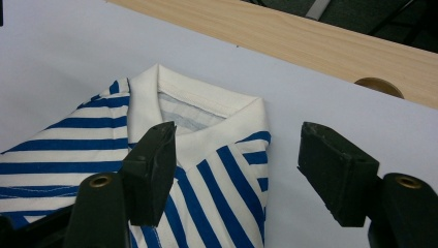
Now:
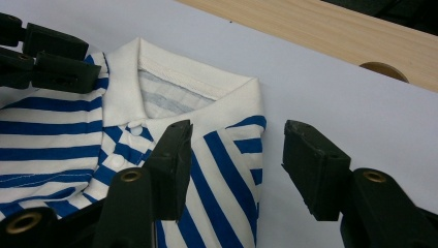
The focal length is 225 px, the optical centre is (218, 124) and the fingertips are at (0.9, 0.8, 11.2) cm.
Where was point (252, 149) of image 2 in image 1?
[259, 160]
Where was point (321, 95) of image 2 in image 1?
[321, 111]
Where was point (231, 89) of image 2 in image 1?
[240, 108]
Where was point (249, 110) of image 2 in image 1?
[255, 126]
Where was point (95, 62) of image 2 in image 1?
[120, 85]
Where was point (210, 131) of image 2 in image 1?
[222, 146]
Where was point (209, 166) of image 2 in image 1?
[221, 176]
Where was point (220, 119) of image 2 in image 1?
[230, 134]
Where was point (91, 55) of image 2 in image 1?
[117, 80]
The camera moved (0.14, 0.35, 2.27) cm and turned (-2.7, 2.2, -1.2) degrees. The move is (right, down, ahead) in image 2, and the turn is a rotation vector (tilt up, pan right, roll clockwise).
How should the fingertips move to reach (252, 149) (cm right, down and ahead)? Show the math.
Same point in image 1: (259, 160)
Lens distortion: small
Without the rotation = (259, 160) rotated by (2.7, -2.2, 1.2) degrees = (249, 150)
Parallax in x = 249 - 252 = -3 px, too small to triangulate
Depth ≈ 13.4 cm
Right of the camera = (x - centre x) * depth / focal length = (252 - 218) * 13.4 / 225 = 2.0 cm
Down from the camera = (y - centre y) * depth / focal length = (149 - 124) * 13.4 / 225 = 1.5 cm
From the fingertips = (right, down, depth) - fingertips = (2.0, 1.5, 13.4) - (0.9, 0.8, 11.2) = (1.1, 0.7, 2.2) cm
Would closing now pinch that exact spot? no
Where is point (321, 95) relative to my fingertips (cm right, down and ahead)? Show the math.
Same point in image 1: (321, 111)
Lens distortion: small
Without the rotation = (321, 111) rotated by (2.7, -2.2, 1.2) degrees = (311, 103)
Parallax in x = 311 - 321 = -10 px
Pixels from centre = 311 - 218 = 93 px
Depth = (focal length * move right - pixels from centre * move ahead) / parallax = (225 * 0.14 - 93 * 2.27) / (-10) = (31.5 - 211.11) / (-10) = -179.61 / (-10) = 18.0 cm
Right of the camera ≈ 8.4 cm
Down from the camera ≈ -2.3 cm
From the fingertips = (right, down, depth) - fingertips = (8.4, -2.3, 18.0) - (0.9, 0.8, 11.2) = (7.5, -3.1, 6.8) cm
Would closing now pinch that exact spot? no
